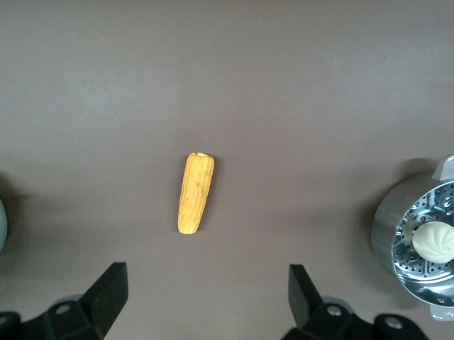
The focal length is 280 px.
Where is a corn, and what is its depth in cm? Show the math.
Pixel: (199, 169)
Endpoints: (185, 233), (202, 153)
Apparent span = sqrt((202 - 185)^2 + (233 - 153)^2) = 82 px
Physical span: about 15.4 cm
Depth = focal length * physical span / apparent span = 280 * 15.4 / 82 = 52.6 cm
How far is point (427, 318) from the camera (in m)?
0.58
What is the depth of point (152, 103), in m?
0.51
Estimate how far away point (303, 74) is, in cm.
49.9
